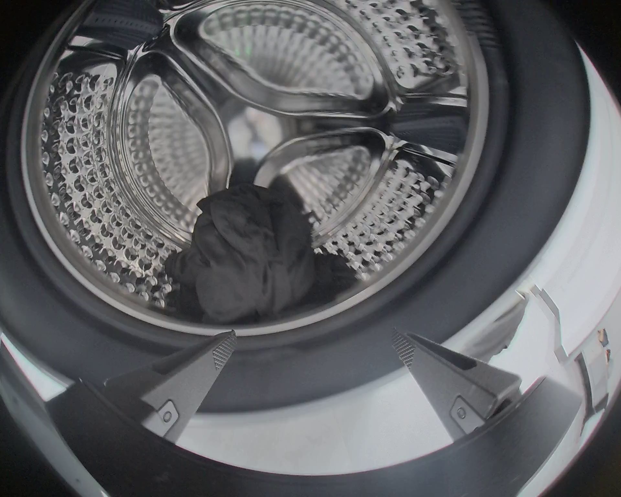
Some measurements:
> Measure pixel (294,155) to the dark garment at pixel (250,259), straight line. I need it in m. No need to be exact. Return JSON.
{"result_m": 0.18}
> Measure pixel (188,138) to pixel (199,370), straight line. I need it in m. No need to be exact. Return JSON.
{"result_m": 0.29}
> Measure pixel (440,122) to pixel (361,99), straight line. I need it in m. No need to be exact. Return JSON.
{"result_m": 0.14}
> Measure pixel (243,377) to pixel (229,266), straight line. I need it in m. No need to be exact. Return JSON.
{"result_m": 0.10}
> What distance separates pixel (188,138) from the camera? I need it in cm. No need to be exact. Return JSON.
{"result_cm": 19}
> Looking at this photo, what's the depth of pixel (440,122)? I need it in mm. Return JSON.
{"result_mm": 145}
